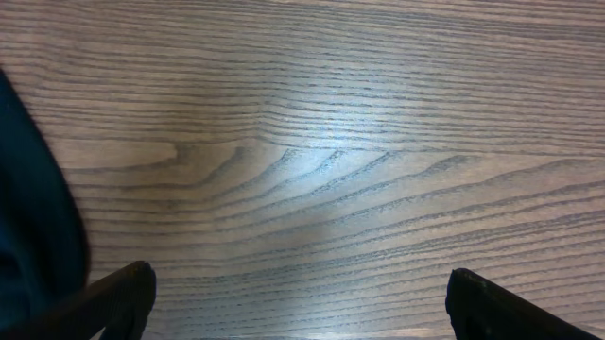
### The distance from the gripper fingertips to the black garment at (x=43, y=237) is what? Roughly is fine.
Distance from the claw tips to the black garment at (x=43, y=237) is estimated at 15 centimeters.

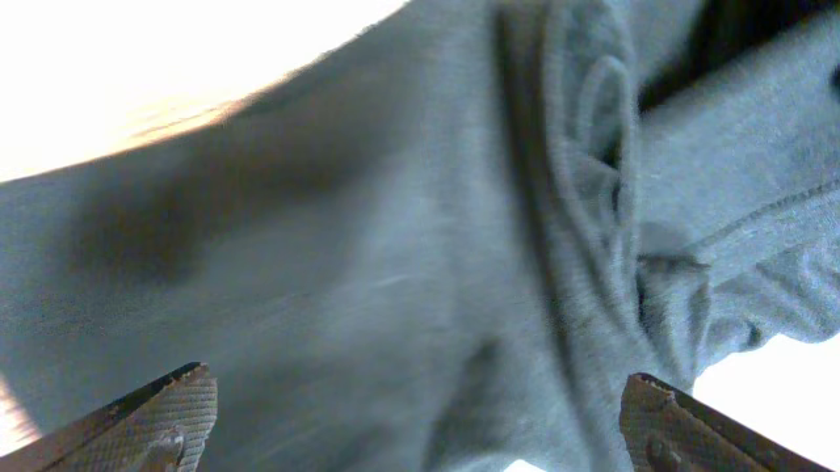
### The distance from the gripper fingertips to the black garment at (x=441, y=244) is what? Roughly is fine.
Distance from the claw tips to the black garment at (x=441, y=244) is estimated at 8 centimeters.

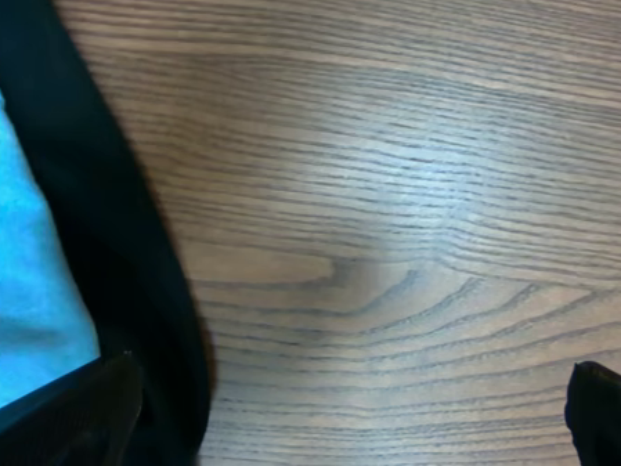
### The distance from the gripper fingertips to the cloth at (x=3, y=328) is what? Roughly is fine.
Distance from the claw tips to the cloth at (x=3, y=328) is estimated at 14 centimeters.

